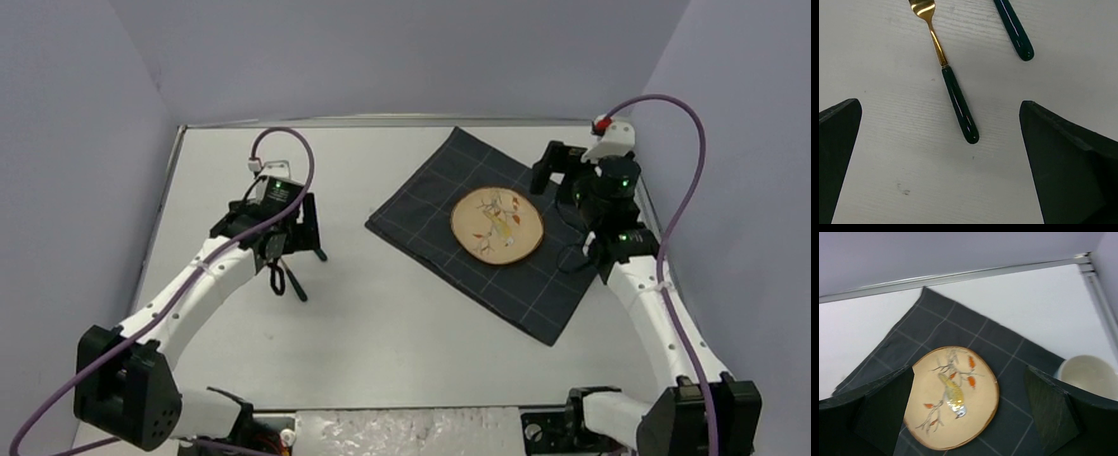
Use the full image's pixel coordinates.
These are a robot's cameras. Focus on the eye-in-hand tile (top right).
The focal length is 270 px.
To get my fingers lined up with the dark green handle at x=956, y=94, which way and how far do I move sideways, in centimeters? Positive means right. -> 1.2
How far back from the lens is the dark green handle at x=956, y=94, in centimeters? -> 27.0
